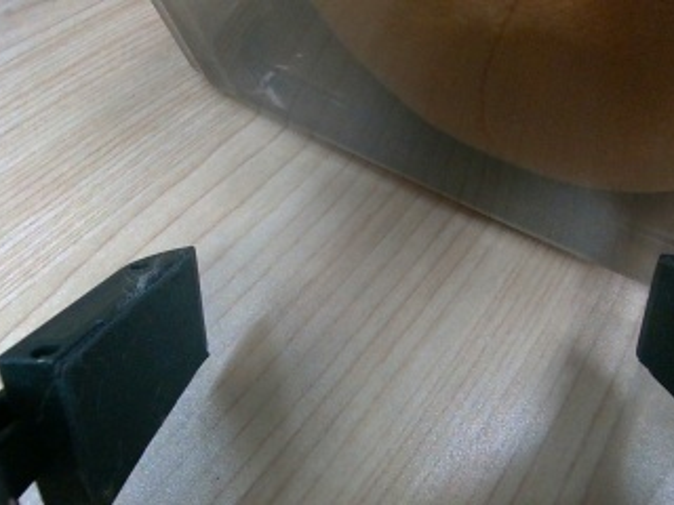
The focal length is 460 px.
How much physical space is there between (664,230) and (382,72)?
6.3 centimetres

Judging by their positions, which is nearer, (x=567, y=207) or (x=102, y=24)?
(x=567, y=207)

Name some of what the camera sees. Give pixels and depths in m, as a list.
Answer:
- bin wall [373,135]: 0.117 m

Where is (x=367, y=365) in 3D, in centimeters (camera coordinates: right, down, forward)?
(0.7, 2.6, 10.4)

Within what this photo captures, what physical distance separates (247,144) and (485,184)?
68 mm

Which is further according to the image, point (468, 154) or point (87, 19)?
point (87, 19)

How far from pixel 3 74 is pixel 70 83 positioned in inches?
0.88

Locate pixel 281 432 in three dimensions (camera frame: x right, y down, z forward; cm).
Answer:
(-1.2, 3.9, 9.9)

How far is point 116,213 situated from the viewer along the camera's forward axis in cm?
12.7

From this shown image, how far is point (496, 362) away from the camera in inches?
3.98

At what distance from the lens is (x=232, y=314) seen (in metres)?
0.112

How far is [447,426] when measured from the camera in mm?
96

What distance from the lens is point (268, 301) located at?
0.112 meters

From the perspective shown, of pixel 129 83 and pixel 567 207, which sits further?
pixel 129 83

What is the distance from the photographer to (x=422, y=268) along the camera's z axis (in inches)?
4.43

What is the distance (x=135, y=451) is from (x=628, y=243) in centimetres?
9.7

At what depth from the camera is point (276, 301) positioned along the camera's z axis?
0.368ft

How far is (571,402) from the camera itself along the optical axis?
3.77 inches
